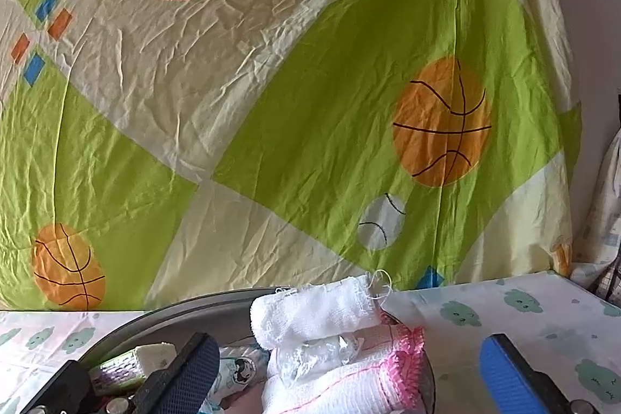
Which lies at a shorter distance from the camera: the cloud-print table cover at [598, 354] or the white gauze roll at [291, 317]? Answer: white gauze roll
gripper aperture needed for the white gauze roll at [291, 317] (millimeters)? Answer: 33
